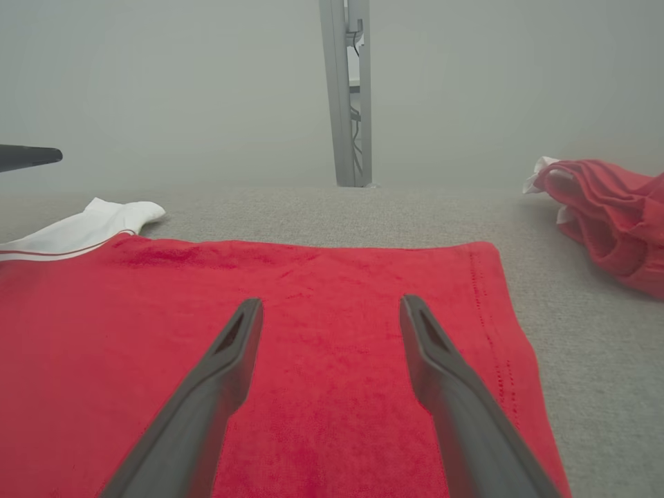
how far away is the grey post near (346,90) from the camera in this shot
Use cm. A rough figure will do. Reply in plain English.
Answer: The grey post near (346,90) is at a depth of 56 centimeters.
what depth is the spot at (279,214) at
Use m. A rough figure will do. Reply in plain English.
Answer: The depth of the spot at (279,214) is 0.32 meters.
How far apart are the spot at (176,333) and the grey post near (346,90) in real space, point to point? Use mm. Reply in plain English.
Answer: The distance of the spot at (176,333) from the grey post near (346,90) is about 486 millimeters.
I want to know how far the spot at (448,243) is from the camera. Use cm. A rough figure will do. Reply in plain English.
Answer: The spot at (448,243) appears at a camera distance of 25 centimeters.
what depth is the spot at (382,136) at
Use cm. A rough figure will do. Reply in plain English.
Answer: The spot at (382,136) has a depth from the camera of 59 centimeters.
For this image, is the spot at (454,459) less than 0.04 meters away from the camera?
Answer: No.
